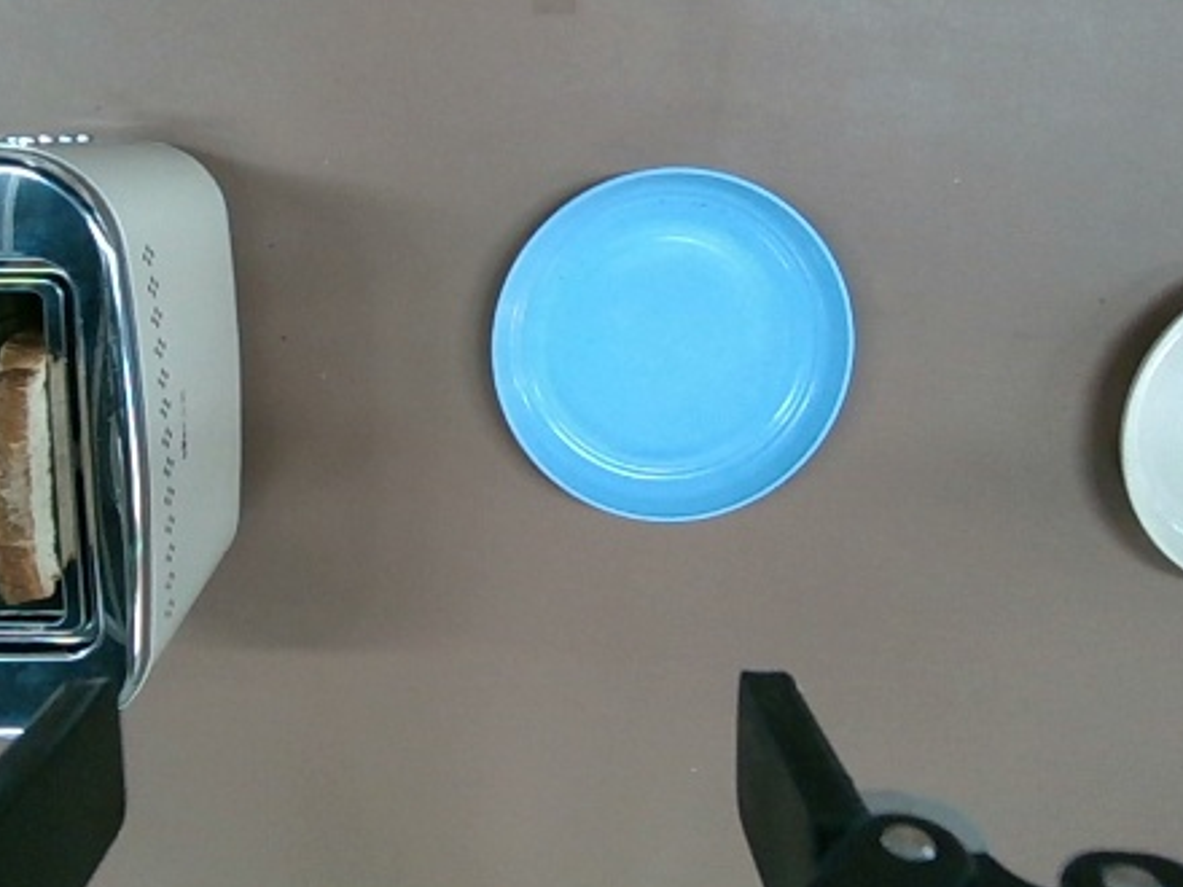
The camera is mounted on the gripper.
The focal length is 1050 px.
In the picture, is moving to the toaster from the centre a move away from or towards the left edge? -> towards
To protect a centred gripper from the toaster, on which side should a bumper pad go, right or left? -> left
